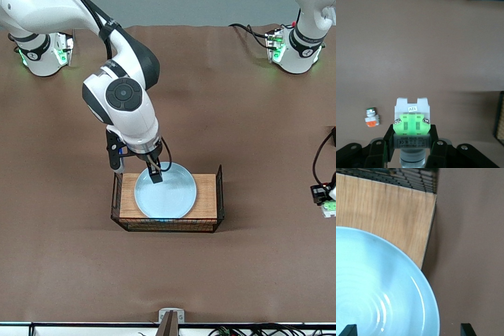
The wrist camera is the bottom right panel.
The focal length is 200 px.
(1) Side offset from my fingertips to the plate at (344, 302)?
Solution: 64 millimetres to the left.
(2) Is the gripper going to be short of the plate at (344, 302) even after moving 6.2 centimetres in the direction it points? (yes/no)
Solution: No.
